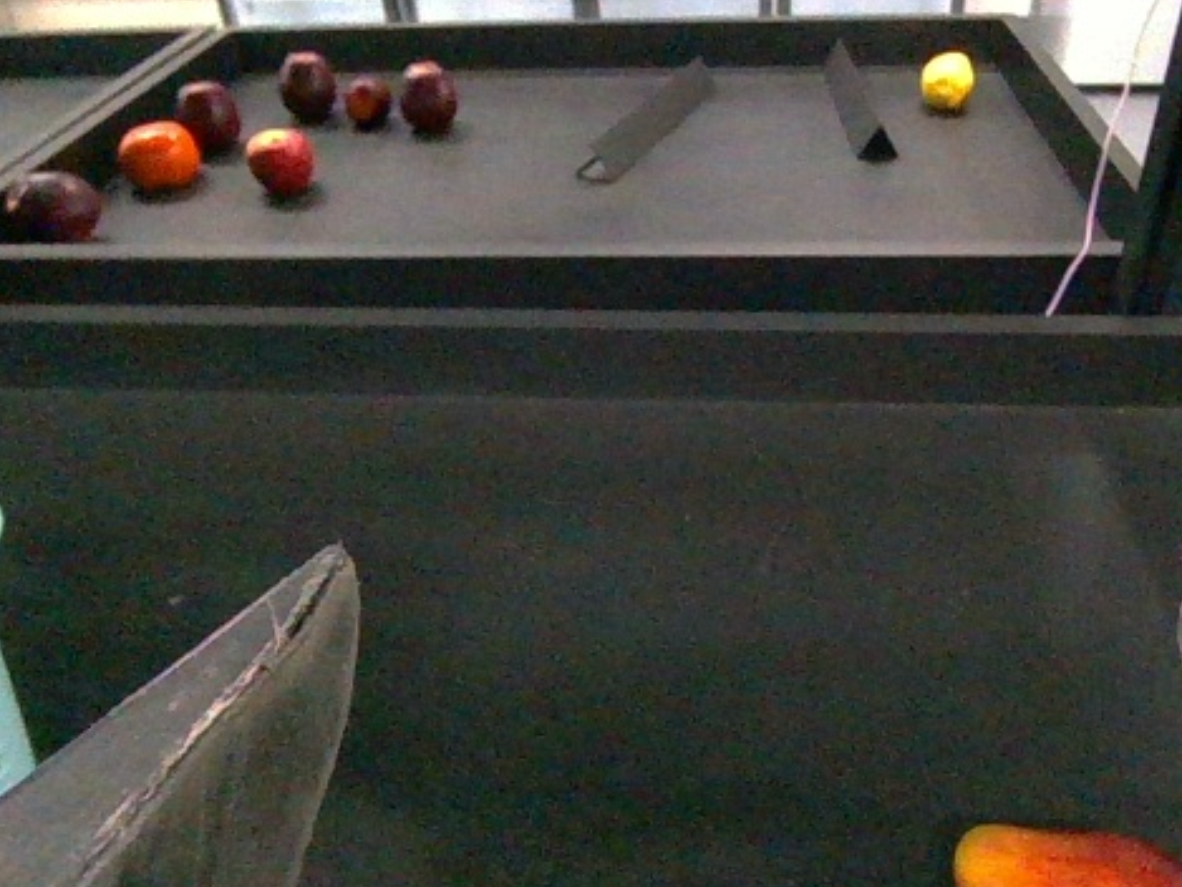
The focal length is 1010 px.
Query: In this image, is the apple near <278, 154> narrower than 0.1 m?
Result: Yep
Query: How far away from the viewer does the apple near <278, 154> sit (m)?
Result: 1.16 m
Query: In this picture, how far from the camera is the yellow fruit near <951, 76> (m)?
Result: 1.33 m
